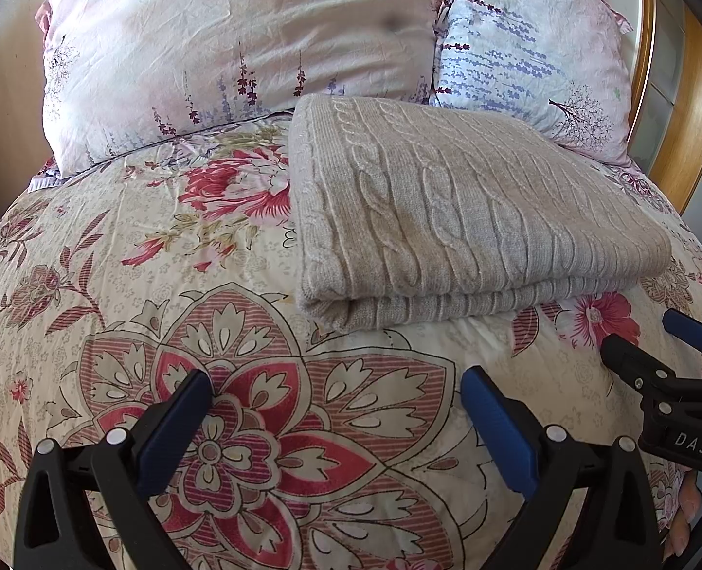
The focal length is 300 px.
(1) How much more distant than pixel [293, 521] is pixel [189, 297]?
Solution: I'd say 5.8 cm.
(2) Between pixel [390, 470] and pixel [120, 280], which is at greater depth?
Solution: Pixel [120, 280] is further.
(3) pixel [174, 491] or pixel [294, 97] nearer to camera
Solution: It's pixel [174, 491].
(4) If I'm looking through this camera, how far away is pixel [204, 63]?
Solution: It's 20.5 cm away.
(5) Pixel [204, 63] and pixel [189, 297]: distance?
Solution: They're about 24.1 cm apart.
(6) How much is the distance from pixel [120, 280] to pixel [294, 97]?
Solution: Roughly 25.2 cm in a straight line.
(7) Tell me how far it is between pixel [174, 491] and pixel [390, 470].
Solution: Approximately 8.1 cm.
